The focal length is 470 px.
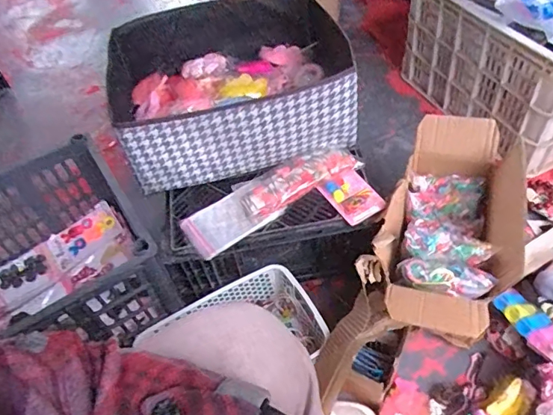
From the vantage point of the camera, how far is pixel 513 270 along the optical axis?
2.122 ft

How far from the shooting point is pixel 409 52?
48.77 inches

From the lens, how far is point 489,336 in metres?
0.83

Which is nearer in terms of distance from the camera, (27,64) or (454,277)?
(454,277)

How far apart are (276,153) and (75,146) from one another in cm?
38.9

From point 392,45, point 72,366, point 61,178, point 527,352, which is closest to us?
point 72,366

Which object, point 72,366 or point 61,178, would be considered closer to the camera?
point 72,366

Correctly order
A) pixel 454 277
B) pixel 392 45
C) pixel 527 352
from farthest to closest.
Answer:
1. pixel 392 45
2. pixel 527 352
3. pixel 454 277

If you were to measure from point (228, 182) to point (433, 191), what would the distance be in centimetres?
38.6

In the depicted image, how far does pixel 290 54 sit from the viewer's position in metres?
0.99

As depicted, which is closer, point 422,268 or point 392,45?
point 422,268

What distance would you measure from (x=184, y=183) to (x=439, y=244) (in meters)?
0.46

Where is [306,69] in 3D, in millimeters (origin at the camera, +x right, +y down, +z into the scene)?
(60, -272, 916)

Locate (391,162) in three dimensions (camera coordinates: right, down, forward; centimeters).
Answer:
(28.2, -11.0, 113.4)

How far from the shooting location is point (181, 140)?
0.77 meters

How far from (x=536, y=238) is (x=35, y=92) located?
1579 mm

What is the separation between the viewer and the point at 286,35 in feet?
3.23

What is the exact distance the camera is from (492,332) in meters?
0.83

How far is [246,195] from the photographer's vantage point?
33.24 inches

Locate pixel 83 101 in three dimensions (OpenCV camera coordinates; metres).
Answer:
(-0.588, -0.324, 1.448)

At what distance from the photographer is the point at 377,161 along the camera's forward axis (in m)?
1.13

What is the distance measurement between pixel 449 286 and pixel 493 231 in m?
0.14

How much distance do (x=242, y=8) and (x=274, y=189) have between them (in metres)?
0.41
